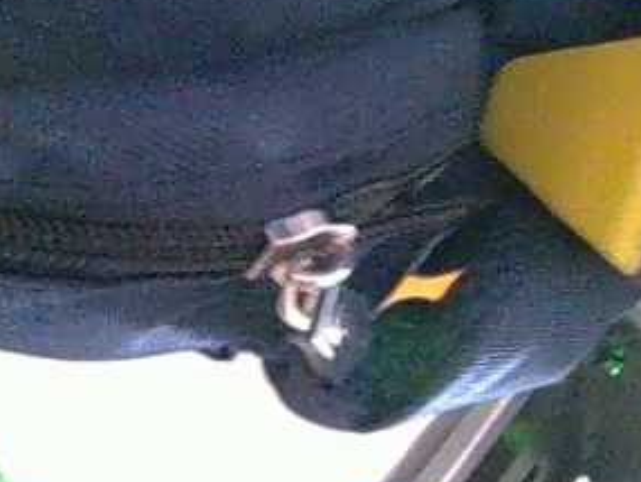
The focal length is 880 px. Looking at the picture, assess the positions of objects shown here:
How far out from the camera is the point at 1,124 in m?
0.097

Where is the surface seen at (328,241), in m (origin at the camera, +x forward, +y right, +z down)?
(0.125, 0.001, 0.000)

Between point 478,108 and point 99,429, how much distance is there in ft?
0.396

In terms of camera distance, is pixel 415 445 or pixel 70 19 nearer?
pixel 70 19

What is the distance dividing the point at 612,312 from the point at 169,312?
0.067 metres

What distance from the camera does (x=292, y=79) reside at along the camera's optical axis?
0.377ft

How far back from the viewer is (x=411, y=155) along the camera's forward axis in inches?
5.37

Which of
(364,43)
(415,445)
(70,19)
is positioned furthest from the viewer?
(415,445)

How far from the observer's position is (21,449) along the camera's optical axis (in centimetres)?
19.5

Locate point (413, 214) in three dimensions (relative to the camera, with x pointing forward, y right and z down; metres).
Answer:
(0.141, 0.014, -0.004)

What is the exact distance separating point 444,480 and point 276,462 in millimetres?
86

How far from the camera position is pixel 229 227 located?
0.391 ft

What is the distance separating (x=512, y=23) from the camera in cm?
14.3

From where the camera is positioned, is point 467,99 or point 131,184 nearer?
point 131,184

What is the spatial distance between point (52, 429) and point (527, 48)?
0.132m

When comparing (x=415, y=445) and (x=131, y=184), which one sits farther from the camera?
(x=415, y=445)

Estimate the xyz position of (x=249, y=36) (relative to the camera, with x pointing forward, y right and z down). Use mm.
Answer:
(112, -9, -26)

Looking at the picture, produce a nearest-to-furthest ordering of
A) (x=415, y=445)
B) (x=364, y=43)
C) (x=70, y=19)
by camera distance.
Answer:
(x=70, y=19) → (x=364, y=43) → (x=415, y=445)

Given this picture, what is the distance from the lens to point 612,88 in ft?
0.437

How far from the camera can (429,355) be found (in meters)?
0.134

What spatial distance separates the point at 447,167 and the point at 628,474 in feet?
0.759

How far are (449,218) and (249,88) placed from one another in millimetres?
47

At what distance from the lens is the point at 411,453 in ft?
0.985
